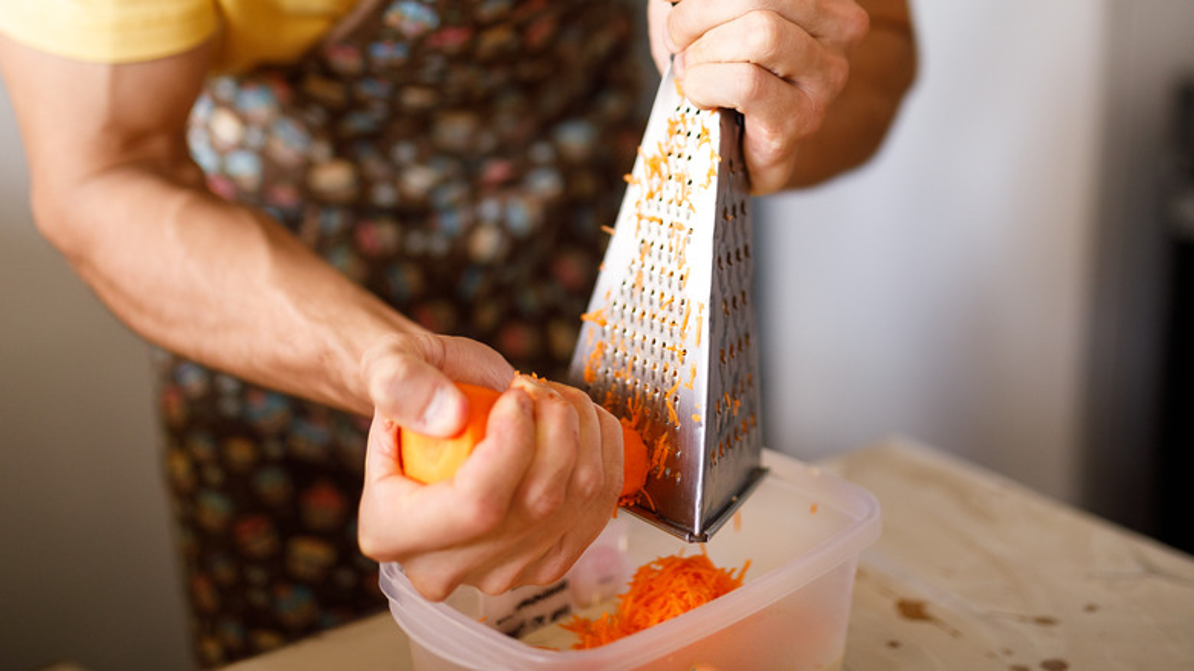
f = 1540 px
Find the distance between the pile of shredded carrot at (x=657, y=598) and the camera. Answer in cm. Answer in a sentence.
The distance between the lens and the pile of shredded carrot at (x=657, y=598) is 68.2 centimetres.

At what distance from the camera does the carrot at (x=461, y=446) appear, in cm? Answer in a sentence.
From the lens, the carrot at (x=461, y=446) is about 58.2 centimetres away.

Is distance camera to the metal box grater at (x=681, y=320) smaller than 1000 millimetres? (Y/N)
Y.

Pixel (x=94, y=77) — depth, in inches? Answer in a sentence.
The camera is separated from pixel (x=94, y=77) by 30.9 inches.

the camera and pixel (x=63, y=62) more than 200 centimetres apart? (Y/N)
N.

